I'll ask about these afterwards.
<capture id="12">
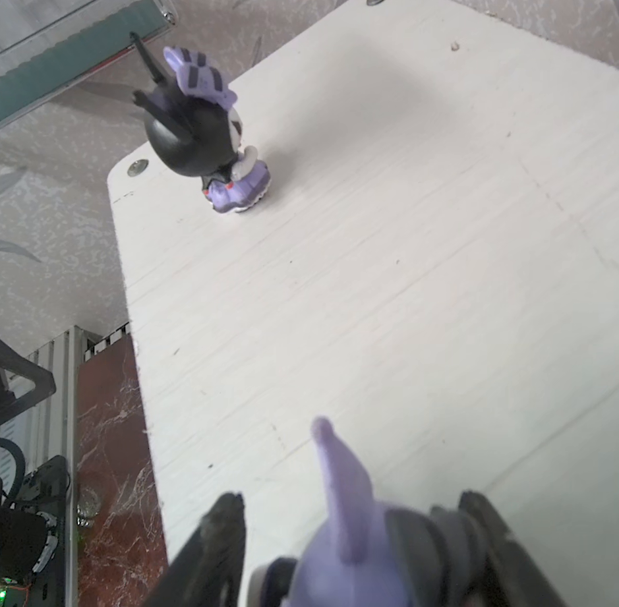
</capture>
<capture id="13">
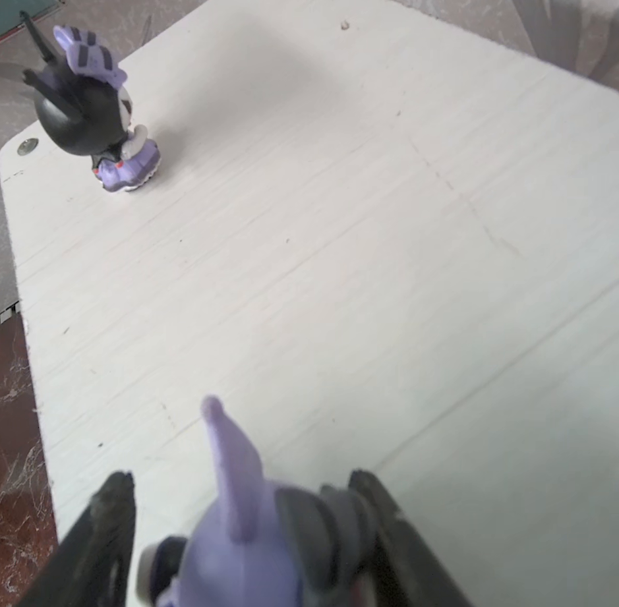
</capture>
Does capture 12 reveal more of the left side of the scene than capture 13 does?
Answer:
yes
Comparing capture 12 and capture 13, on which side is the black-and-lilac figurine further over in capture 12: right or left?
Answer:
right
